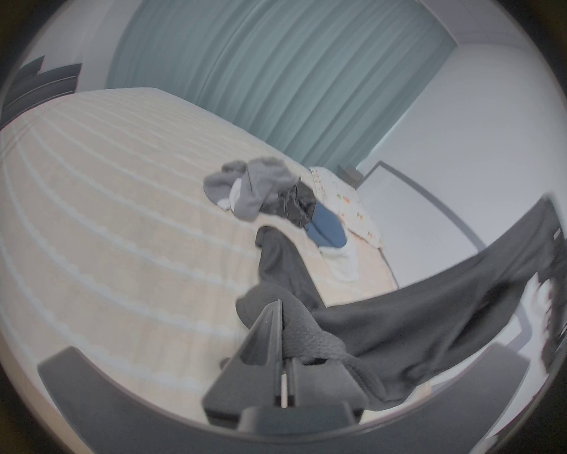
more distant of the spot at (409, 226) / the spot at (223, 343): the spot at (409, 226)
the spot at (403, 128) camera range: 1009 millimetres
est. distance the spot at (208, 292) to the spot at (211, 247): 83 millimetres
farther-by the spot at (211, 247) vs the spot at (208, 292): 54 millimetres
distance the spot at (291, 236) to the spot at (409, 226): 705 millimetres
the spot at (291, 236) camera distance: 427 millimetres
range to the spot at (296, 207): 457 millimetres
